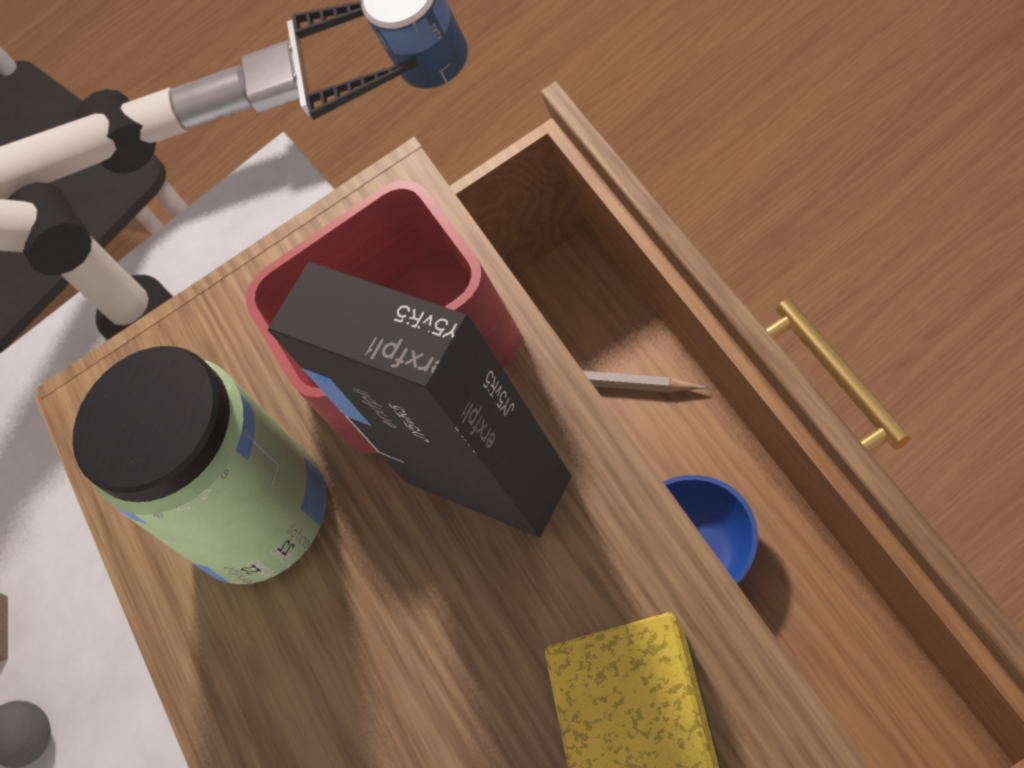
Q1. Please tell me the depth of the jar at (199, 465) as seen from the camera.
A1. Its depth is about 0.63 metres.

Q2. What's the length of the vector from the jar at (199, 465) to the can at (419, 38)?
A2. They're about 0.77 metres apart.

Q3. Determine the additional camera distance of pixel (145, 114) over the box at (423, 395).
A3. Pixel (145, 114) sits 0.81 metres further back.

Q4. How far back is pixel (867, 282) relative to the can at (419, 38), as seen by the camera?
A4. Roughly 0.79 metres.

Q5. Pixel (127, 243) vs pixel (302, 31): is the first one nearer the camera? Answer yes or no.
A5. No.

Q6. Which is nearer to the camera, would you say: pixel (759, 90) or pixel (74, 277)?
A6. That's pixel (74, 277).

